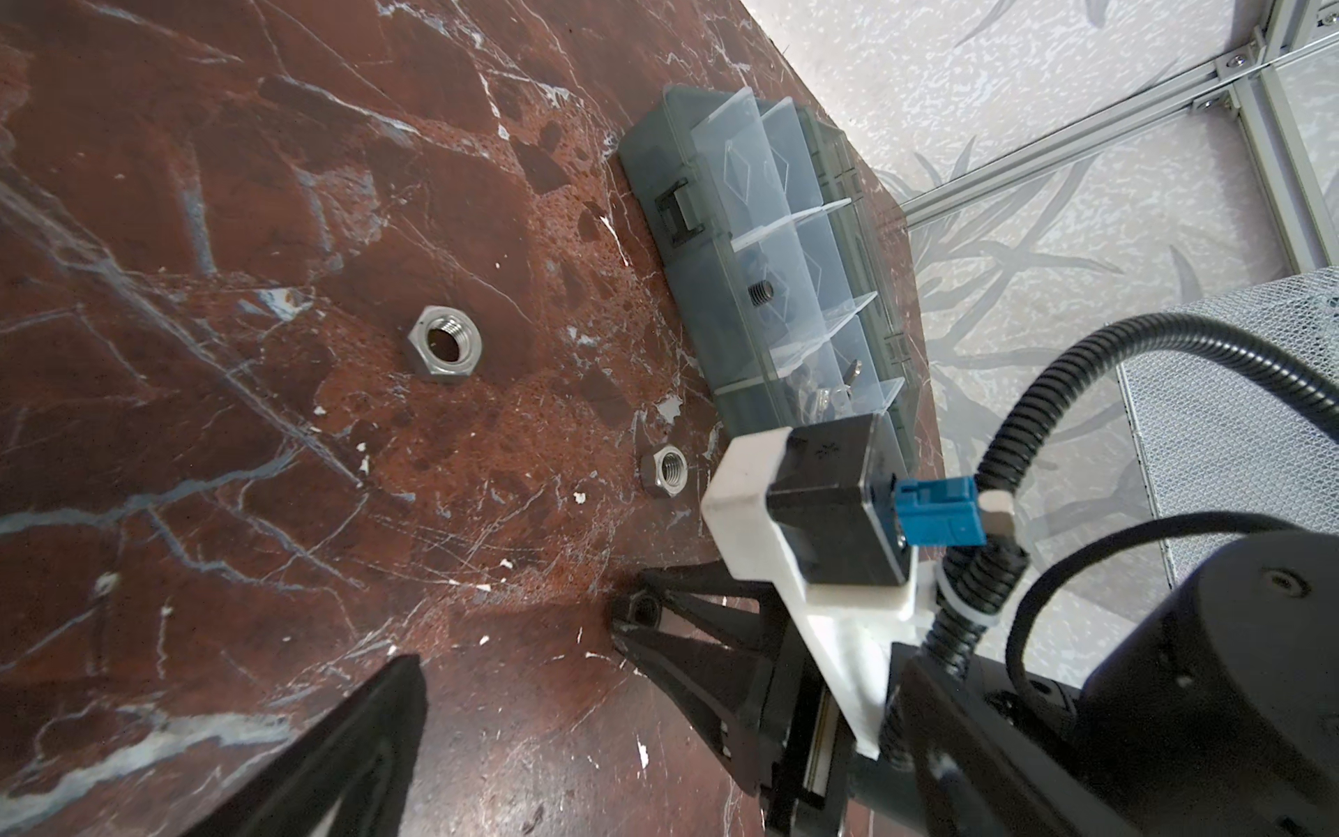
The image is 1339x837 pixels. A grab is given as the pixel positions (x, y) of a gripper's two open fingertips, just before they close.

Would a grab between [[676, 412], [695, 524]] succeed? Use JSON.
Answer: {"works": false, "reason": "misses"}

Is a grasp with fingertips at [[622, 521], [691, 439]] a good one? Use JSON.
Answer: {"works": true}

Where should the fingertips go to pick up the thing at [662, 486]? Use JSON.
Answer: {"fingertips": [[651, 425], [664, 520]]}

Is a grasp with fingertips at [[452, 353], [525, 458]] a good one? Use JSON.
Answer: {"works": false, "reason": "finger_hits_object"}

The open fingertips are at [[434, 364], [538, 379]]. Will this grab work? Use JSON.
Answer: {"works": false, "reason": "finger_hits_object"}

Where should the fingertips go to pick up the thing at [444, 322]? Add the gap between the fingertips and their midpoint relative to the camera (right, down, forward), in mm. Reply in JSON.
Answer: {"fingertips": [[391, 290], [482, 401]], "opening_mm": 47, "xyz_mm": [-85, -24, 175]}

